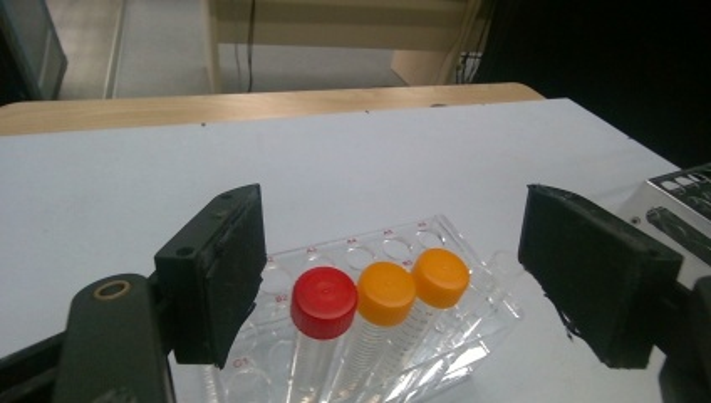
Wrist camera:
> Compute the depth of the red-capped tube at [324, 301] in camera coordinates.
111mm
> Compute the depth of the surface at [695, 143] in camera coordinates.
862mm
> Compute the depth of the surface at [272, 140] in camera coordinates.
392mm
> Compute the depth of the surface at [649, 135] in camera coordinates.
953mm
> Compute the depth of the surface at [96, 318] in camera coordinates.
56mm
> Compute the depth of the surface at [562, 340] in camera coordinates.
267mm
